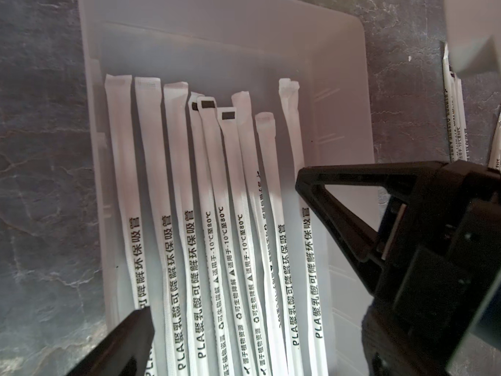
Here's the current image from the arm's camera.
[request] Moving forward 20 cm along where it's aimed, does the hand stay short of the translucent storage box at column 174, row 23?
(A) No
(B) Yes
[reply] A
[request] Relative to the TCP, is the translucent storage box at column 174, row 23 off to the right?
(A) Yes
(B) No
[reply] B
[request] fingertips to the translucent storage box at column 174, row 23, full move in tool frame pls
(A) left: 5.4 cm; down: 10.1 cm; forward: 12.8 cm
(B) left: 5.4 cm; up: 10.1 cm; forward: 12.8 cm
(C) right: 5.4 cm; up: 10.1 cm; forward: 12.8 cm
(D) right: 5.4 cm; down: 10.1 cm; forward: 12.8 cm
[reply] B
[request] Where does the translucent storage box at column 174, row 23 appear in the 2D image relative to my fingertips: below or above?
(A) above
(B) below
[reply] A
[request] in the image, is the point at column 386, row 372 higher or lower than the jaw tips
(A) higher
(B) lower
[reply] B
